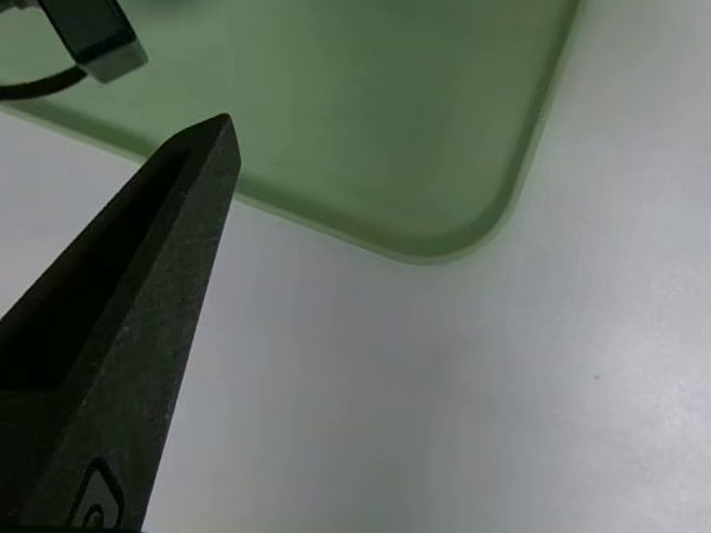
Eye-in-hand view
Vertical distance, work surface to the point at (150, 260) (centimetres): 20.4
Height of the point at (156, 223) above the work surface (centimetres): 19.7
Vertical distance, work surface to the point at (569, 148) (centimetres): 0.0
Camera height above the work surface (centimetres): 28.8
